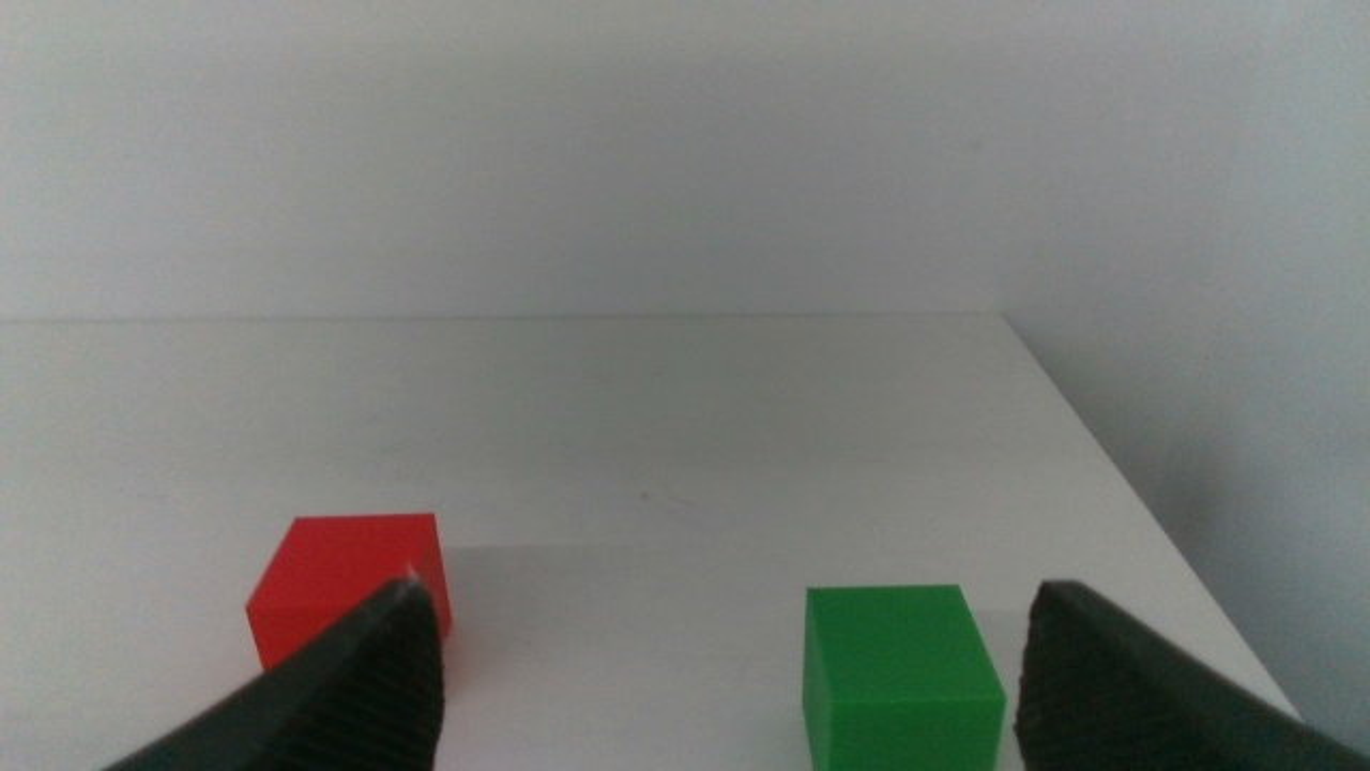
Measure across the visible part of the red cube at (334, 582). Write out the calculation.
True size ≈ 6.4 cm
Opposite edges: (251, 598), (442, 563)
Size in pixels = sqrt((442 - 251)^2 + (598 - 563)^2) = 194 px
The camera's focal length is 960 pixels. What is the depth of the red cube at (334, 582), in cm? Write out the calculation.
Distance from the camera = focal length * true size / size in pixels = 960 * 6.4 / 194 = 31.7 cm
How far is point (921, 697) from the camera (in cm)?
26.8
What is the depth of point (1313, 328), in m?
0.54
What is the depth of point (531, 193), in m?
0.62
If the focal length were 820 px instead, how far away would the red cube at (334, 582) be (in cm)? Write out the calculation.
Distance from the camera = focal length * true size / size in pixels = 820 * 6.4 / 194 = 27.1 cm
